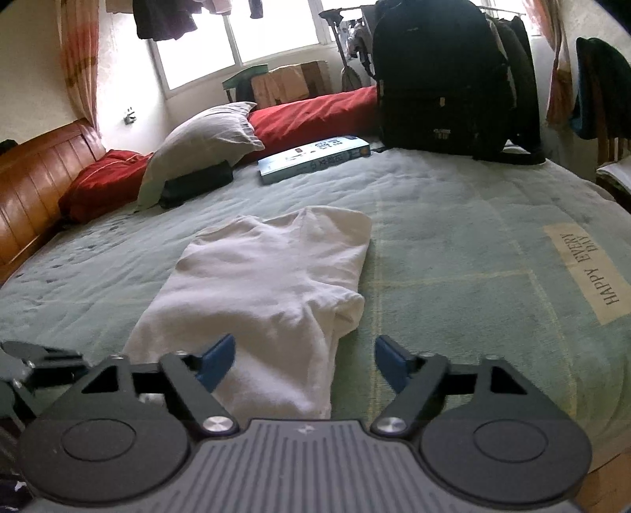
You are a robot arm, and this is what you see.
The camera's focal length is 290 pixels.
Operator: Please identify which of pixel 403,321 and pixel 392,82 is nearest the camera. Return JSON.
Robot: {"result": "pixel 403,321"}
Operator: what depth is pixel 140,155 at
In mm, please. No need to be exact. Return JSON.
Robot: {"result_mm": 1251}
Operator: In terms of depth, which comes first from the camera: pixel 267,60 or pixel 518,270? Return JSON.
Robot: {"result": "pixel 518,270"}
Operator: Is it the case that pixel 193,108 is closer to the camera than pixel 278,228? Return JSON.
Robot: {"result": false}
